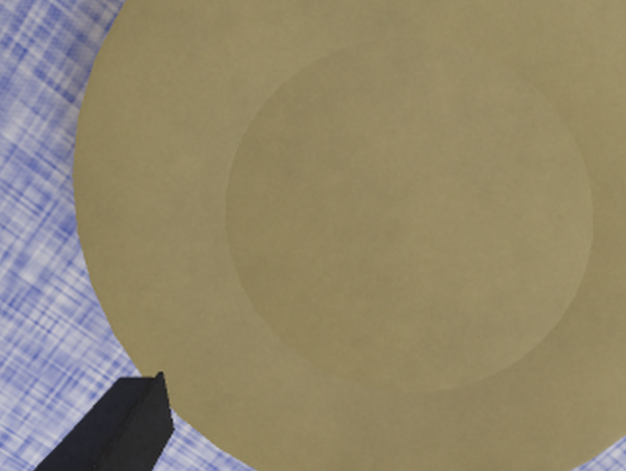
is the plate seen at (409, 181) closer than 600 mm to the camera
(Y/N)
=> Y
How far does the surface at (119, 78) sit from the plate seen at (409, 181) in mm? Leave out the unit.
=> 114
Tell me the distance from the viewpoint to the surface at (129, 32). (in mm) Leave out the unit.
=> 280
Compute the depth of the surface at (207, 401) in camera coordinates. (in mm) Leave out the unit.
=> 326
Please give distance of the surface at (288, 26) from the surface at (207, 401). (in mm) Leave out the unit.
=> 163
I'm checking: the surface at (288, 26) further than 210 mm from the camera? (Y/N)
=> Y
depth from camera for the surface at (317, 174)
(in mm) Leave out the unit.
=> 296
What's the distance from my viewpoint to the surface at (220, 310) in mm? Leave out the unit.
=> 318
